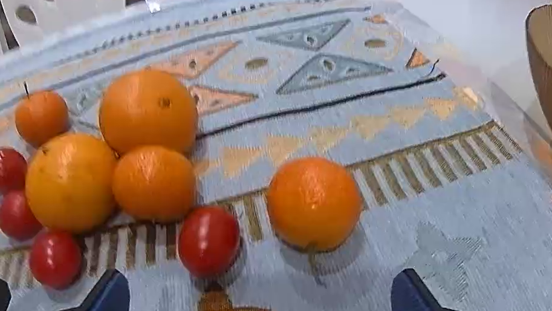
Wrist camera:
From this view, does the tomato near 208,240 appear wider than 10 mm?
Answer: yes
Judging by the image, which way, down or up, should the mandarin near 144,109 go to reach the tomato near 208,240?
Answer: down
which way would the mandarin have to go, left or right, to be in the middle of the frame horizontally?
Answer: right
